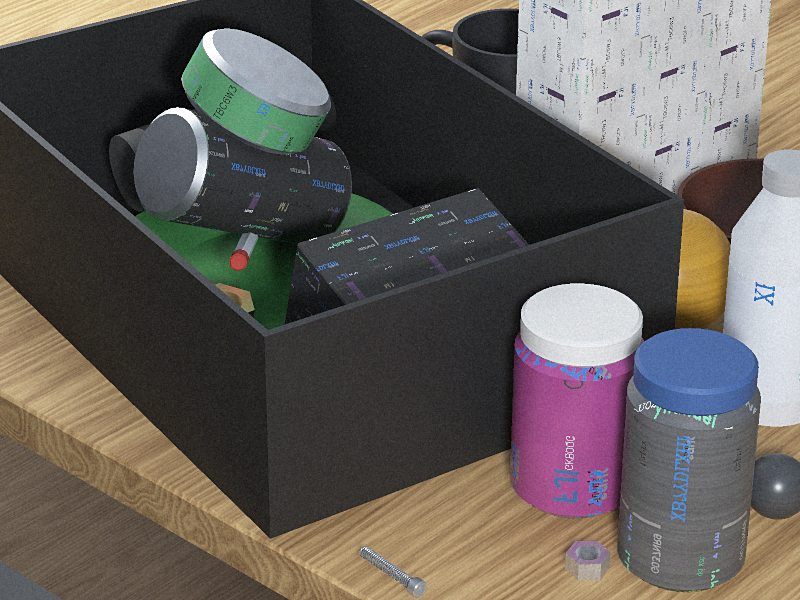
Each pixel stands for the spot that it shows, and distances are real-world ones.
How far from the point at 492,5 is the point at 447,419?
2.051 feet

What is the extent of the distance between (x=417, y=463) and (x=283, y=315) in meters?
0.171

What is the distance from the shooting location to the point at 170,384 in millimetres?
1248

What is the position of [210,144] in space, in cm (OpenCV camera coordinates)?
(-10.8, -8.9, 134.2)

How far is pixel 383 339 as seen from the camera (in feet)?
3.864

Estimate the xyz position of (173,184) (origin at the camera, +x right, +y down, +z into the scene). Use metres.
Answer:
(-0.130, -0.066, 1.351)

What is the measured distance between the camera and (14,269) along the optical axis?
140.2cm

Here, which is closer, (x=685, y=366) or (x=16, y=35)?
(x=685, y=366)

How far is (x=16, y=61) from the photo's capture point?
4.693ft

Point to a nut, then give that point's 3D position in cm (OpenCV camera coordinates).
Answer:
(587,560), at (9.3, 12.9, 116.2)

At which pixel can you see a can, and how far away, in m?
[256, 91], 1.338 m

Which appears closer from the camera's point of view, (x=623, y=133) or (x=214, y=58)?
(x=214, y=58)

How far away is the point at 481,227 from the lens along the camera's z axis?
1312 millimetres

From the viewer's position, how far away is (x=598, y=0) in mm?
1376

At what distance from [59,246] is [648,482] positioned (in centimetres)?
38.9

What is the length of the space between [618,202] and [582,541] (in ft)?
0.713

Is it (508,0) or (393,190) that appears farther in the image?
(508,0)

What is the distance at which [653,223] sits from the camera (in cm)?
125.1

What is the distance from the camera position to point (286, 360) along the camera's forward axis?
3.765 feet
